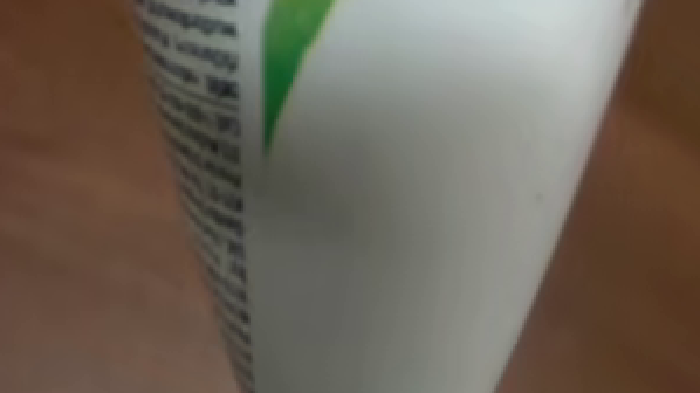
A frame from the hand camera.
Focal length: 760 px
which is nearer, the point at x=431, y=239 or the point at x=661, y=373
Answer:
The point at x=431, y=239.
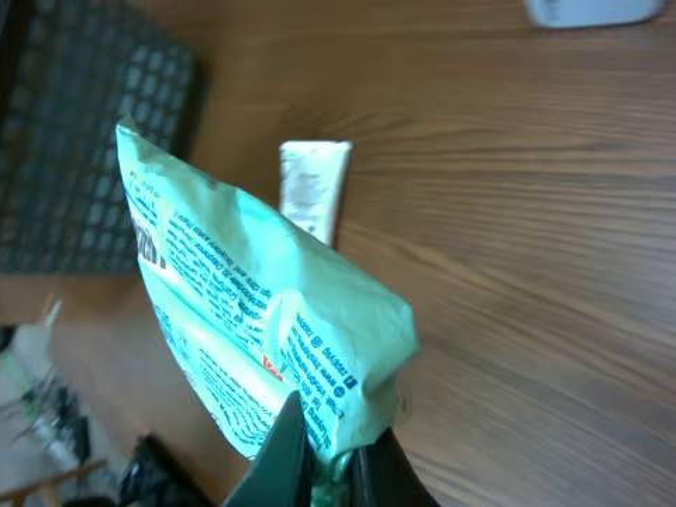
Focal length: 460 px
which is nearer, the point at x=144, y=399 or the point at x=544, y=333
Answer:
The point at x=544, y=333.
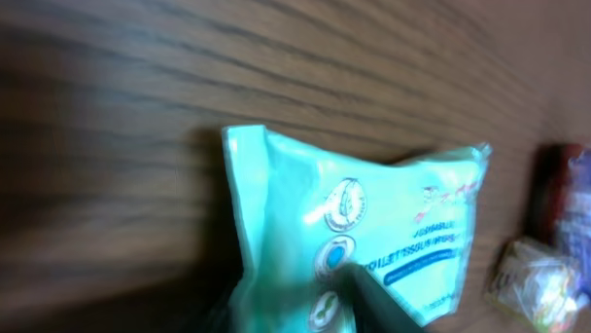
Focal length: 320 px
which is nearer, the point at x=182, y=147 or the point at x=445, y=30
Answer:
The point at x=182, y=147.
